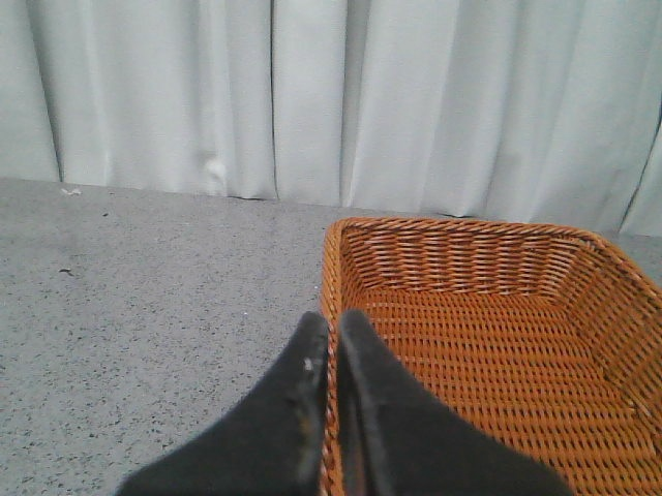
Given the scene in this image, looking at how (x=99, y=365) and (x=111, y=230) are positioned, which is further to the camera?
(x=111, y=230)

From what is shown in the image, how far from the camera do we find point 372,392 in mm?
76

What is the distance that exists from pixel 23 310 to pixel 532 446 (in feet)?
1.26

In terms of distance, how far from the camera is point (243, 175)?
630 mm

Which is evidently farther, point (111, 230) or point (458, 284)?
point (111, 230)

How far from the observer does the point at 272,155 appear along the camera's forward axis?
0.62 meters

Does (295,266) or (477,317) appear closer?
(477,317)

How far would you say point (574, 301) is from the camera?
0.43m

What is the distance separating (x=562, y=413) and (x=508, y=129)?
0.37 m

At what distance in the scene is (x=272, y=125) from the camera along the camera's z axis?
1.979ft

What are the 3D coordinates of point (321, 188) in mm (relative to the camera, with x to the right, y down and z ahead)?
(-13, -49, 636)

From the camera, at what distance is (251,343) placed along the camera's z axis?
39.2cm

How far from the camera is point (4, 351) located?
367 mm

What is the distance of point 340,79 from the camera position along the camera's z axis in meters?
0.57

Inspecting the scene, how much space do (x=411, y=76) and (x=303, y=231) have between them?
0.21 metres

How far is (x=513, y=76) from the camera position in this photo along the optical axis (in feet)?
1.90

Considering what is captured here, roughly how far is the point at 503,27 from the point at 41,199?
1.825 feet

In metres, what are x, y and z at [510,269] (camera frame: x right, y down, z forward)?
(0.159, 0.037, 0.456)

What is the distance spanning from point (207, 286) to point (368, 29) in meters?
0.32

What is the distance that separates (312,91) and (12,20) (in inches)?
13.55

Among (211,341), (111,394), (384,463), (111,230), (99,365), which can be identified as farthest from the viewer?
(111,230)

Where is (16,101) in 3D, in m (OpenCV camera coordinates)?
(-0.376, -0.150, 0.613)

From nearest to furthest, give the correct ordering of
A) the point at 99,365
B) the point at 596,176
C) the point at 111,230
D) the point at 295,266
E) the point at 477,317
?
the point at 99,365 → the point at 477,317 → the point at 295,266 → the point at 111,230 → the point at 596,176
